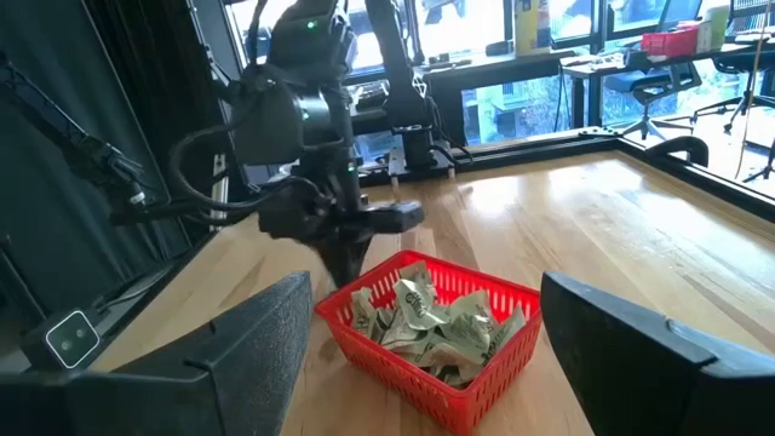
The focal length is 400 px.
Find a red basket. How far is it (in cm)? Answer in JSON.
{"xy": [455, 406], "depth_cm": 23.2}
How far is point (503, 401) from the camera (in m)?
0.279
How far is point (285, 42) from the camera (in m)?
0.354
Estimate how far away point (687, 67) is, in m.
2.540
